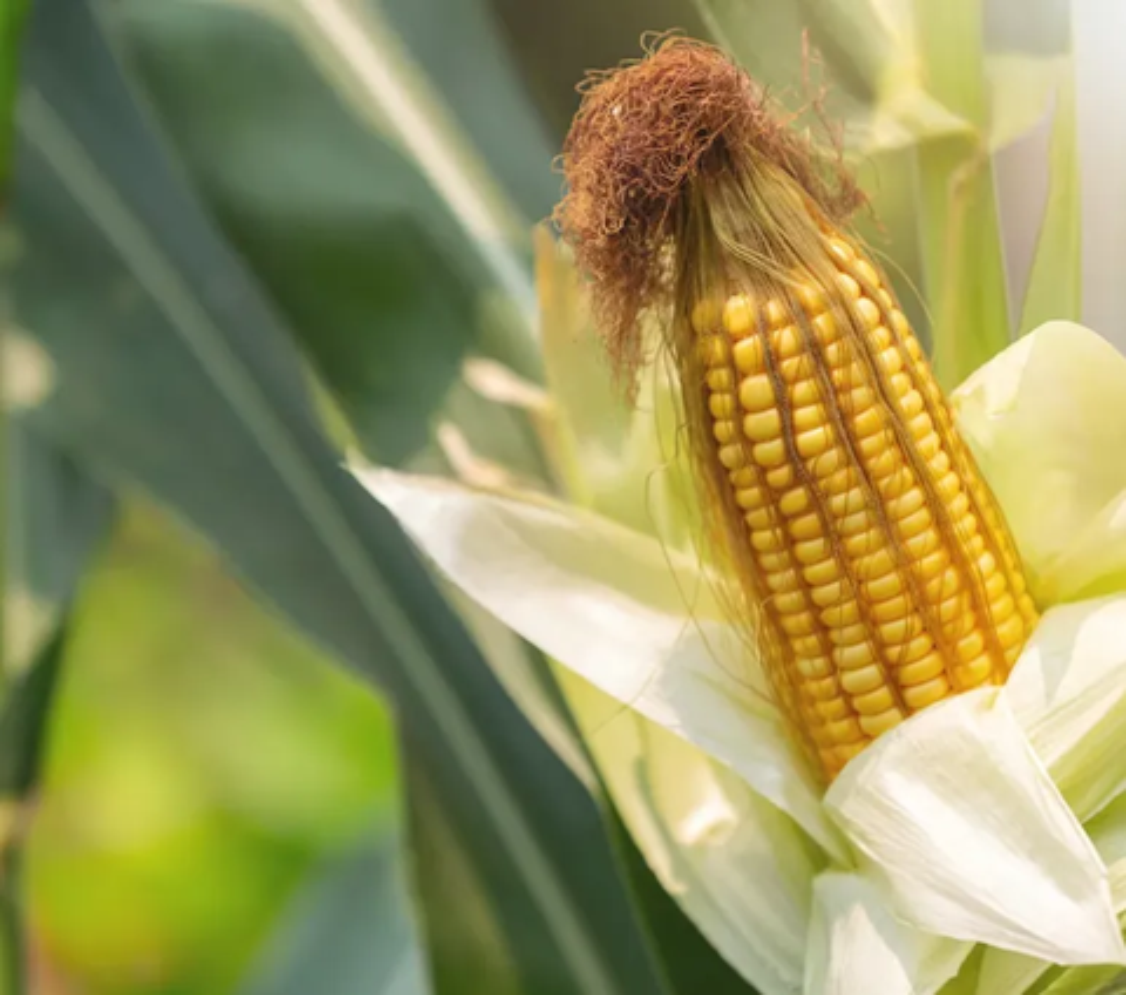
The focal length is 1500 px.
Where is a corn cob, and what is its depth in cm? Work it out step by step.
Position in the image: (789, 397)
Edges: (641, 66), (930, 700)
Apparent span = sqrt((930 - 641)^2 + (700 - 66)^2) = 697 px
True span ≈ 13.5 cm
Depth = focal length * true span / apparent span = 1500 * 13.5 / 697 = 29.1 cm
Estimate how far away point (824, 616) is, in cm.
30.0
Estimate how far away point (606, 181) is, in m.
0.287
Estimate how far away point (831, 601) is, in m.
0.297
